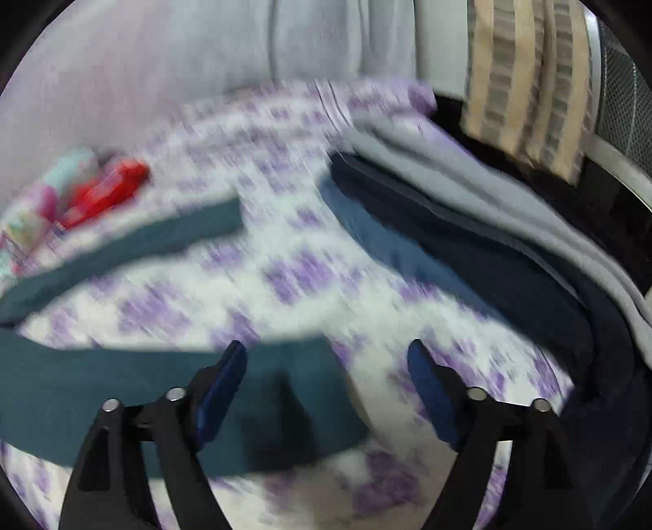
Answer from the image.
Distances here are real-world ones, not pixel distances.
The spot at pixel column 223, row 374 lies at a distance from the spot at pixel column 307, row 347 of about 10.1 centimetres.
A string stretched from the spot at pixel column 116, row 262 to the spot at pixel column 153, row 359 would measure 17.1 centimetres.
The distance between the camera and the spot at pixel column 116, row 262 comes out to 23.4 centimetres.
The range from the camera to the spot at pixel column 384, row 479 is 11.4 centimetres.
